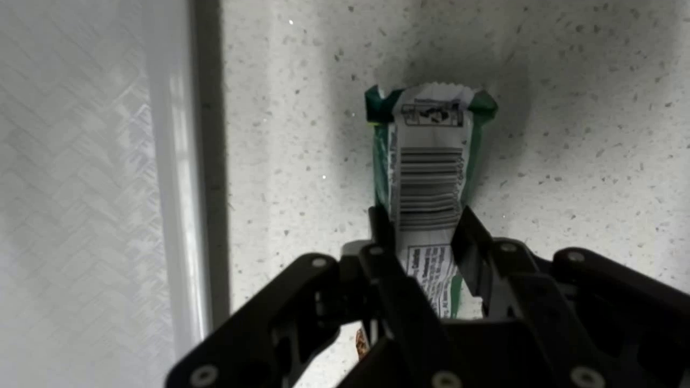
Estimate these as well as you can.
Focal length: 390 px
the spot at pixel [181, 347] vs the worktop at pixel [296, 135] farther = the spot at pixel [181, 347]
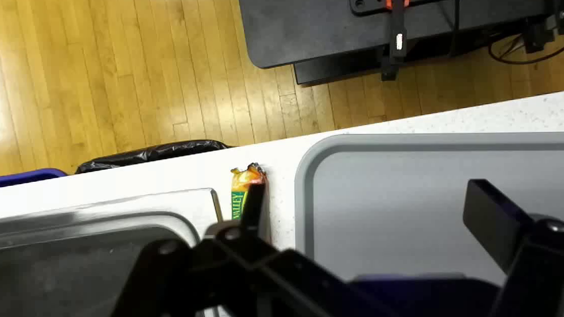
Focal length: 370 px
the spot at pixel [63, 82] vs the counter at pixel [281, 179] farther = the spot at pixel [63, 82]
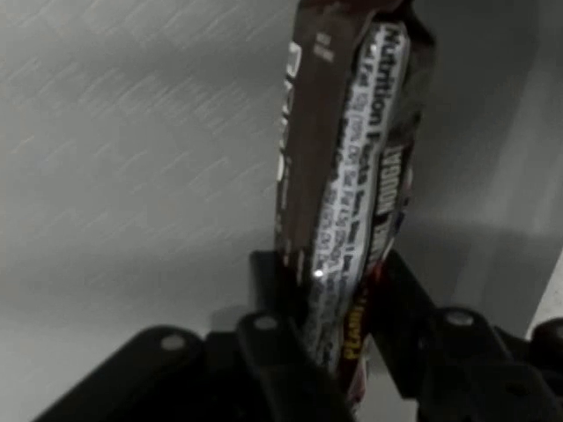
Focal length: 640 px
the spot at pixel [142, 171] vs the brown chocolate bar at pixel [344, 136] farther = the spot at pixel [142, 171]
